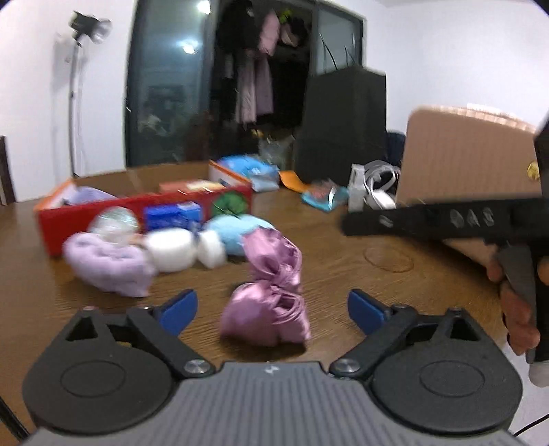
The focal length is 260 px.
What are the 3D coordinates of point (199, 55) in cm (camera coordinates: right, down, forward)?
(-58.7, -139.3, 164.0)

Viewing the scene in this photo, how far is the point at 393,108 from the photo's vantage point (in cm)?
240.3

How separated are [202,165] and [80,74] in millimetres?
1622

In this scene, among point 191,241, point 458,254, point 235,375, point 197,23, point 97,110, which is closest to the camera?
point 235,375

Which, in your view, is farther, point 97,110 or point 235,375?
point 97,110

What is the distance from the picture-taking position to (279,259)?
0.224 meters

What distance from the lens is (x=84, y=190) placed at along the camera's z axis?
379 millimetres

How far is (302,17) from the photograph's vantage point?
220.9cm

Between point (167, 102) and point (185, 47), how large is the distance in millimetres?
484

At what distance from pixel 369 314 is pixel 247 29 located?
2815 mm

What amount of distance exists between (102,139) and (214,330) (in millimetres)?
1858

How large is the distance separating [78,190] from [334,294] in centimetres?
50.4

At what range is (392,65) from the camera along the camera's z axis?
2.211m

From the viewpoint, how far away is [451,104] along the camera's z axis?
1.798 m

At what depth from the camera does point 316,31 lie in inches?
75.69

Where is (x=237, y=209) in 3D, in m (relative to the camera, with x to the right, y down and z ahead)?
(-0.052, -0.029, 0.371)

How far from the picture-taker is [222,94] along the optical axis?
293.4 centimetres

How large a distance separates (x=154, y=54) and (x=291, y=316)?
2.124 meters

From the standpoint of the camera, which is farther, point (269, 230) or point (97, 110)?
point (97, 110)

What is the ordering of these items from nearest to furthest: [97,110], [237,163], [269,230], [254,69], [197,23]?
[269,230] → [237,163] → [97,110] → [197,23] → [254,69]

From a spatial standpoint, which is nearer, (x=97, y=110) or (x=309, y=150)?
(x=309, y=150)

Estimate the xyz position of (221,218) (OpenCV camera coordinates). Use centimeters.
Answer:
(-6.8, -1.4, 33.0)

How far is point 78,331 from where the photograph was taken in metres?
0.069
